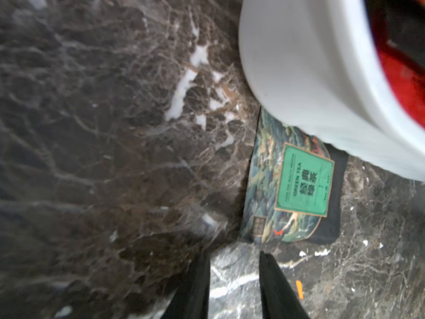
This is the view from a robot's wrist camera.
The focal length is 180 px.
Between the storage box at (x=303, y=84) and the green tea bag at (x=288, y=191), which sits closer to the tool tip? The green tea bag.
